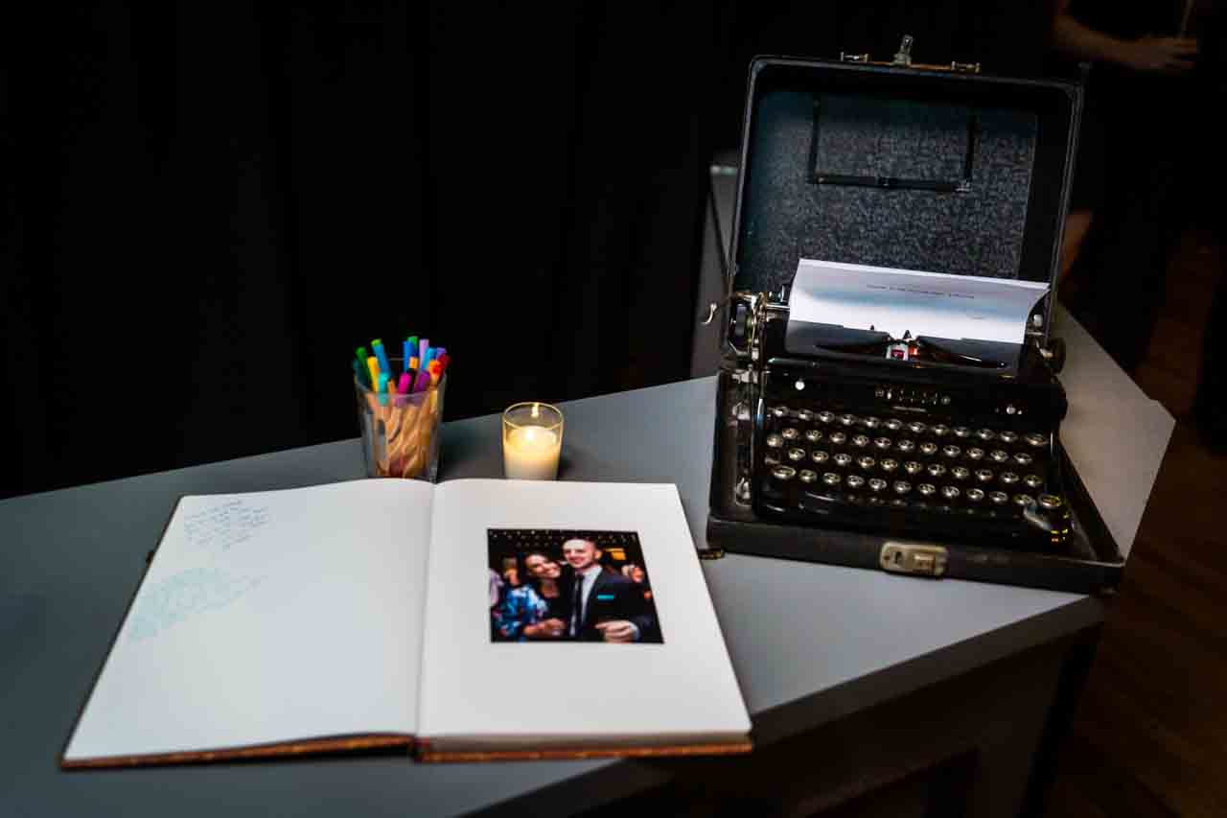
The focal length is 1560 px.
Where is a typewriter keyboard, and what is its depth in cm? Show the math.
Position in the image: (910, 476)
Edges: (757, 455), (1061, 495)
Size in the image = sqrt((1061 - 757)^2 + (495 - 455)^2) = 307 px
Actual size ≈ 28.1 cm
Depth = focal length * actual size / size in the image = 1560 * 28.1 / 307 = 142.8 cm
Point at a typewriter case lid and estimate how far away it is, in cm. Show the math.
Position in the image: (902, 172)
Edges: (743, 170), (1072, 175)
Size in the image = sqrt((1072 - 743)^2 + (175 - 170)^2) = 329 px
Actual size ≈ 34.7 cm
Depth = focal length * actual size / size in the image = 1560 * 34.7 / 329 = 164.5 cm
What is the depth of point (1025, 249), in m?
1.65
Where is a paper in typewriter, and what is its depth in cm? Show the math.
Position in the image: (913, 302)
Edges: (793, 290), (1029, 312)
Size in the image = sqrt((1029 - 793)^2 + (312 - 290)^2) = 237 px
Actual size ≈ 23.2 cm
Depth = focal length * actual size / size in the image = 1560 * 23.2 / 237 = 152.7 cm
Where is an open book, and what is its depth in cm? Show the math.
Position in the image: (420, 628)
Edges: (115, 642), (714, 618)
Size in the image = sqrt((714 - 115)^2 + (642 - 618)^2) = 599 px
Actual size ≈ 47.3 cm
Depth = focal length * actual size / size in the image = 1560 * 47.3 / 599 = 123.2 cm
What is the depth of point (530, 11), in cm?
215.4
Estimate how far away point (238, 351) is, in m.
2.07
